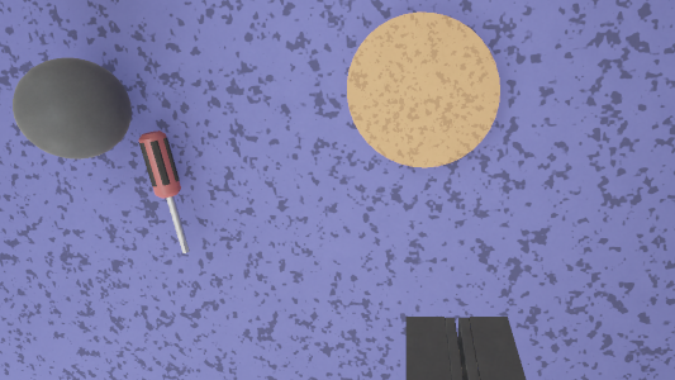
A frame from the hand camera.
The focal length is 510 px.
Q1. How far from the tips of my gripper is the ball?
A1. 304 mm

Q2. Give the straight-line distance between the screwdriver and the tool tip.
A2. 314 mm

Q3. The surface at column 637, row 112 sits on which side of the fingers, left or right?
A3. Right

Q4. Along the approach vector, what's the offset from the TCP to the coaster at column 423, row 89?
A4. 242 mm

